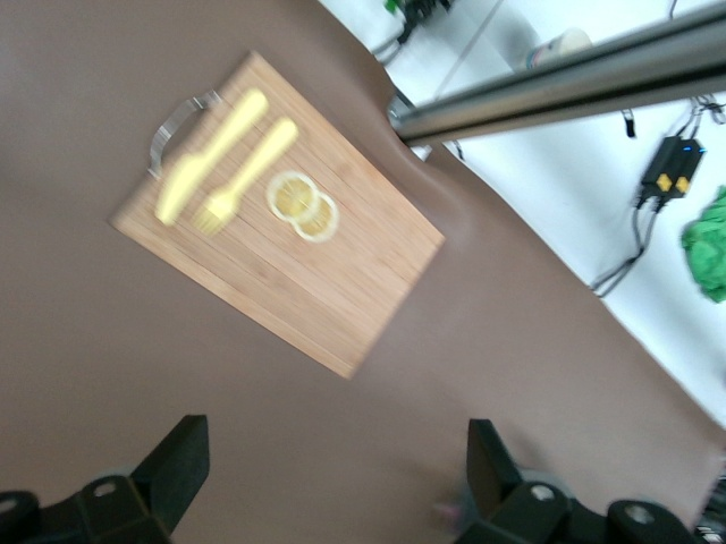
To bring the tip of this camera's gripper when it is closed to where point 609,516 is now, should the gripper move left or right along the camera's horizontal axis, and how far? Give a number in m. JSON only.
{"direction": "right", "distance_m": 0.064}

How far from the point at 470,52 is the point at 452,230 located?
0.251m

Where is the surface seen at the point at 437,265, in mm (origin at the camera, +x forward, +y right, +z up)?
(630, 101, 16)

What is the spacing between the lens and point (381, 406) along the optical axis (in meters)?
0.624

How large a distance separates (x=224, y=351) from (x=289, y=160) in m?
0.237

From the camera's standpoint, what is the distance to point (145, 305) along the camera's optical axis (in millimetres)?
472

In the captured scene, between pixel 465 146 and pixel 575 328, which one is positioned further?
pixel 575 328

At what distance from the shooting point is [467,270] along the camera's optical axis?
0.657 meters

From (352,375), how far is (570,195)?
476 mm

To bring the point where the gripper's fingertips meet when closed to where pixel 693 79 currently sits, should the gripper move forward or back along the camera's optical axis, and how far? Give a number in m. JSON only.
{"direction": "forward", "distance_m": 0.075}

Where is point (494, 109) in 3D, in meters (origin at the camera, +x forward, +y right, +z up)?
(0.403, 0.117, 0.154)

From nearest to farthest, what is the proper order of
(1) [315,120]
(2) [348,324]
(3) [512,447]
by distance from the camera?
(1) [315,120] → (2) [348,324] → (3) [512,447]

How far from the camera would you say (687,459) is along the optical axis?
1.040 m

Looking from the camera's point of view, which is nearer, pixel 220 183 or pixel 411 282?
pixel 220 183

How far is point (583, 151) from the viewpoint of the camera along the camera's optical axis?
73.9 cm

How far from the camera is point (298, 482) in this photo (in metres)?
0.583

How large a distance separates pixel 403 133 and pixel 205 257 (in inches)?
11.28

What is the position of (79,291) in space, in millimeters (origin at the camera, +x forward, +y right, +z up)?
(444, -292, -15)

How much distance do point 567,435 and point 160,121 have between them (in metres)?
0.837

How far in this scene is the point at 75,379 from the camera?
1.486 ft

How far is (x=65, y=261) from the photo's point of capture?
1.426ft

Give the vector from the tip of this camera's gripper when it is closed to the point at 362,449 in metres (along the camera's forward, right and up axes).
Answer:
(0.455, 0.004, -0.181)

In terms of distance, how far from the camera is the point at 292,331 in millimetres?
542

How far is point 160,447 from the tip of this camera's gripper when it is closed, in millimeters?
64

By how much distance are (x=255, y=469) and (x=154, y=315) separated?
23.4cm

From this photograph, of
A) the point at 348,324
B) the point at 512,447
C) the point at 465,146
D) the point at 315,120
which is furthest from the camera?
the point at 512,447

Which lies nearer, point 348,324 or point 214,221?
point 214,221
